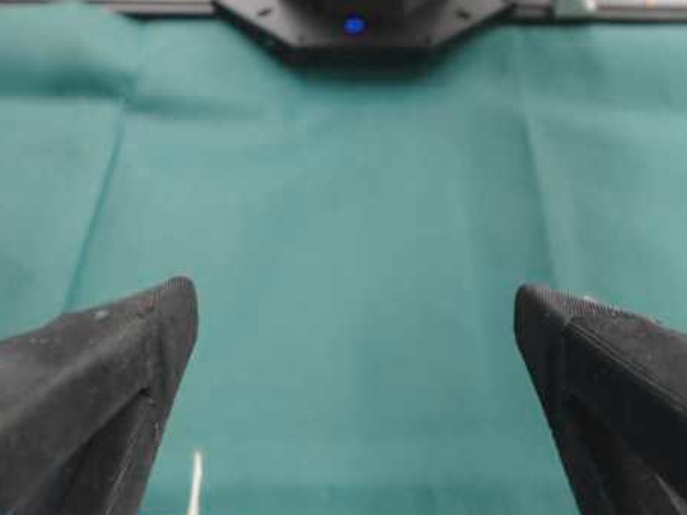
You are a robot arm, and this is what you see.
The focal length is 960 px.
1. Judge whether pixel (392, 409) lies more than 27cm away from the camera. Reply YES or NO.
YES
2. Tell me how far into the scene pixel (624, 35) sits, measured from the camera. Report lengths in cm. Reply in plain English.
The distance from the camera to pixel (624, 35) is 62.8cm.
3. Which is farther away in this picture, pixel (49, 162) or pixel (586, 15)? Reply in plain English.
Ranking pixel (49, 162) and pixel (586, 15) by depth, the farther comes out as pixel (586, 15).
4. Depth of pixel (285, 387) from the viewer in cm? Reply in plain English.
Pixel (285, 387) has a depth from the camera of 42.0cm.
5. How far are pixel (504, 362) and pixel (49, 162) from each other in cm? Reply in plain English.
Straight-line distance, pixel (504, 362) to pixel (49, 162): 27.7cm.
6. What is the true 3D distance from pixel (392, 409) to pixel (586, 15) in cm? Reply in plain English.
From pixel (392, 409) to pixel (586, 15) it is 35.2cm.
7. distance pixel (624, 35) and pixel (285, 387)
Report lengths in cm. Reply in plain English.
The distance of pixel (624, 35) from pixel (285, 387) is about 35.6cm.
8. I'm trying to figure out if pixel (504, 362) or pixel (492, 79) is closer to the camera. Which? Reply in plain English.
From the camera's viewpoint, the closer of pixel (504, 362) and pixel (492, 79) is pixel (504, 362).
